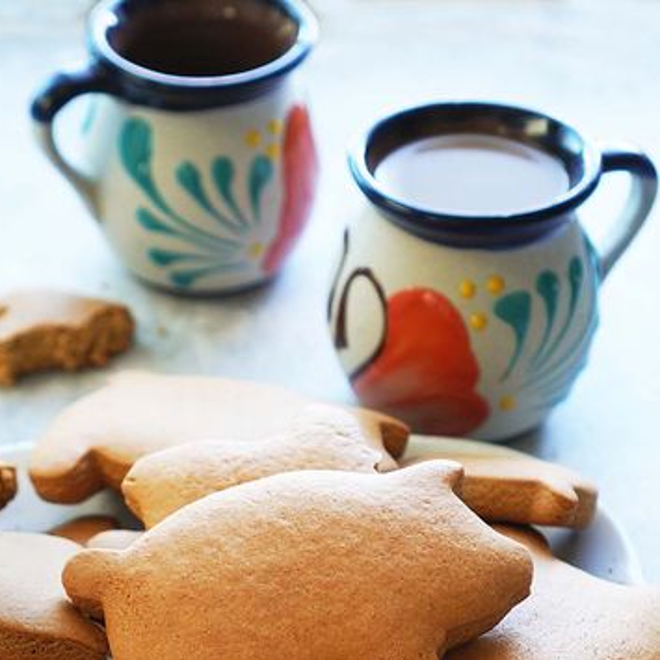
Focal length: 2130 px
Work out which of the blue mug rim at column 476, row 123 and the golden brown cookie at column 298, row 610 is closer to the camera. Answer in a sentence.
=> The golden brown cookie is closest.
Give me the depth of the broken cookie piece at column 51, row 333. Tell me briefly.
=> About 74 cm from the camera.
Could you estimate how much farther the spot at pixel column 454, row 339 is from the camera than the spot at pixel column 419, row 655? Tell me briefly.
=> About 11 cm further away.
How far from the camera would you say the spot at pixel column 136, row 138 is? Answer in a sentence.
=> I'd say 71 cm.
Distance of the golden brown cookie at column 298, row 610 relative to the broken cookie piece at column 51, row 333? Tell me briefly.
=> Around 23 cm, point to point.
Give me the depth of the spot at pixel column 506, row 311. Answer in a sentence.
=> The spot at pixel column 506, row 311 sits about 64 cm away.
